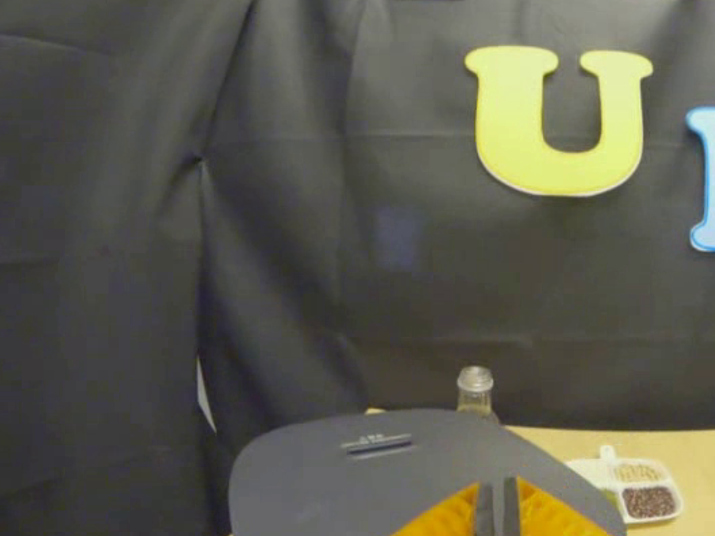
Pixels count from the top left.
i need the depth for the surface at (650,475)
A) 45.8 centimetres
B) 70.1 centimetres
A
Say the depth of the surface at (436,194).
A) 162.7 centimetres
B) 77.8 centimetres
B
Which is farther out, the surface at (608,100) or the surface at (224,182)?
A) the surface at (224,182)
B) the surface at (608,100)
A
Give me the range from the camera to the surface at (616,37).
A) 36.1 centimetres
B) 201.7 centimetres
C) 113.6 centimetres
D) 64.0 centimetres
D
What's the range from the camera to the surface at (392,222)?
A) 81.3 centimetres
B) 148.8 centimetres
A
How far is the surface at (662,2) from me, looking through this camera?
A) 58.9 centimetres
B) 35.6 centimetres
A
